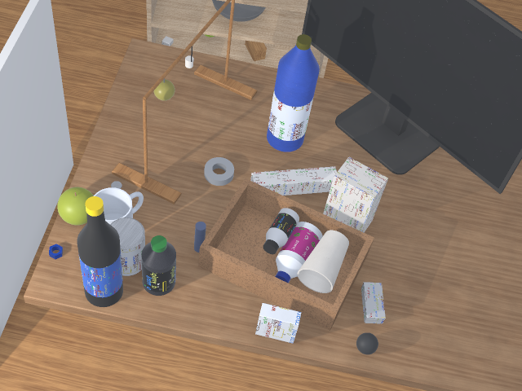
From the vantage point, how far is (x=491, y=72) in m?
1.586

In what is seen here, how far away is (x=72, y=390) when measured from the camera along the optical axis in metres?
2.101

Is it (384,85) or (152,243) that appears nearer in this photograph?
(152,243)

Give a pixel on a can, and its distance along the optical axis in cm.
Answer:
[130,244], 154.6 cm

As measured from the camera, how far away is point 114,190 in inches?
64.74

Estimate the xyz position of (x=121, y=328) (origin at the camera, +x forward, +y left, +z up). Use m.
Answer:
(2.219, 0.384, -0.368)

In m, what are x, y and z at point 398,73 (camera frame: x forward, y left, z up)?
(1.787, -0.306, 0.271)

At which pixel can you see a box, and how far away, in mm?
(373,303), 1621 mm

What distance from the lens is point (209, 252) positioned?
1.598m

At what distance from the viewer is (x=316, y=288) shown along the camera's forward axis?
64.03 inches

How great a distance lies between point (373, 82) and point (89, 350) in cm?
104.0

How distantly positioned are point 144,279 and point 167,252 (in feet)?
0.318

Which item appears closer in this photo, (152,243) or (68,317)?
(152,243)

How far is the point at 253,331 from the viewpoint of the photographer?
1586mm

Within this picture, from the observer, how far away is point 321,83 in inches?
79.00

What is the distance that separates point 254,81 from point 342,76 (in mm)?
958

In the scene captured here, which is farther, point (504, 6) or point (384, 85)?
point (504, 6)

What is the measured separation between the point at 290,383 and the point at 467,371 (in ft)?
2.282

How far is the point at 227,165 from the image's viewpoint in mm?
1799
